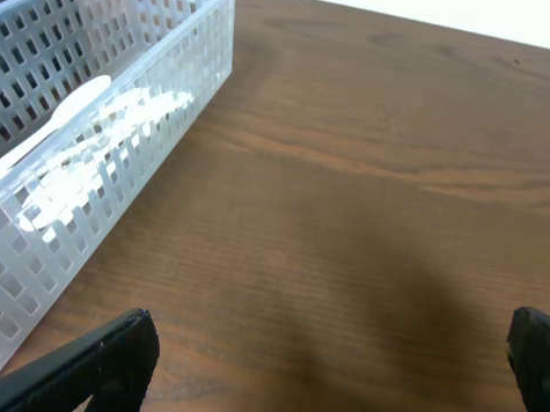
> The white basket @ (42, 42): left or right of the hand?
left
> How much more must the gripper move forward for its fingers to be level with the white basket? No need to be exact.
25 cm
> In the end effector frame, what up/down move lines me up with the white basket? No need to be exact.
up by 6 cm
